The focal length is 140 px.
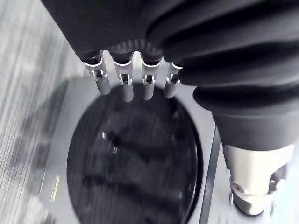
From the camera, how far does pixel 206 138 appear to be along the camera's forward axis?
0.317 metres

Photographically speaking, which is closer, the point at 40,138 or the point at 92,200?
the point at 92,200

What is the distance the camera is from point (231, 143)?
13.2 centimetres

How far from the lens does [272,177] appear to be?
0.520 ft

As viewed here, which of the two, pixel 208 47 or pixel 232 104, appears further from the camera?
pixel 232 104

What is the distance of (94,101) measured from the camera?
22.01 inches

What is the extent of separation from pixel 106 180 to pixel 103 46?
0.456 m

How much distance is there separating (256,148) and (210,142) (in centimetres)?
19.9

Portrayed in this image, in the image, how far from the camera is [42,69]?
0.576 m

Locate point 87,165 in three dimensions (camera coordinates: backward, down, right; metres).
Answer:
(-0.501, 0.171, -0.229)

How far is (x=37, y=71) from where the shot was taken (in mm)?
565

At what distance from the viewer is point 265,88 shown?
7.2 centimetres

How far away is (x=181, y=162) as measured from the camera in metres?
0.340

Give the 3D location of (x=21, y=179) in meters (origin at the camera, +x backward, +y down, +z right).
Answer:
(-0.552, 0.245, -0.515)

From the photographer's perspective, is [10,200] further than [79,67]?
No

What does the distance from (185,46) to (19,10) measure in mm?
739

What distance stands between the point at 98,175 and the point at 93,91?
0.328m

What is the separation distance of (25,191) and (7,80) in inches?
17.17

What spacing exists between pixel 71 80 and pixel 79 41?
2.292 ft

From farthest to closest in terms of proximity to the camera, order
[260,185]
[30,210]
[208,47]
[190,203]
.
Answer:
1. [30,210]
2. [190,203]
3. [260,185]
4. [208,47]

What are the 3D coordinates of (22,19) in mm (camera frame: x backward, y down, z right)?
(-503, -352, -474)

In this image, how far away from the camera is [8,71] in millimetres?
491

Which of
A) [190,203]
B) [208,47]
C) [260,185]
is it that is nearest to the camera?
[208,47]
